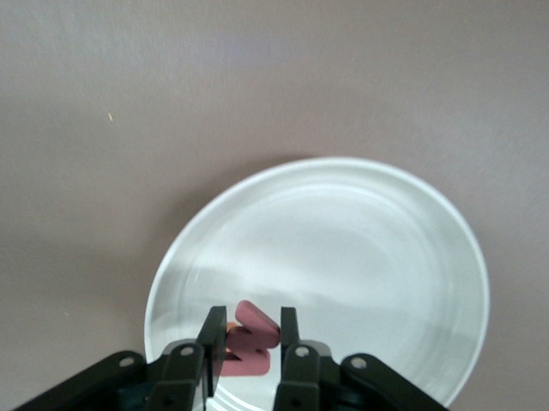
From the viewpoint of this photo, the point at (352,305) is 207 millimeters away.
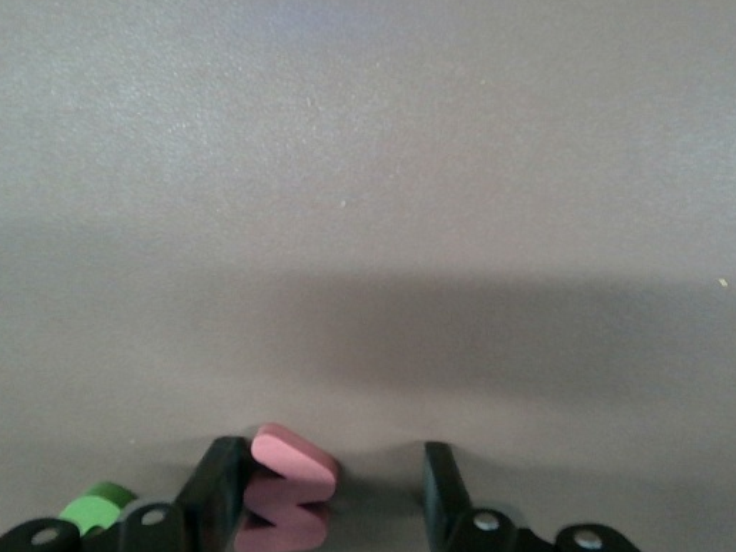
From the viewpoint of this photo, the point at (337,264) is 148 millimeters away.
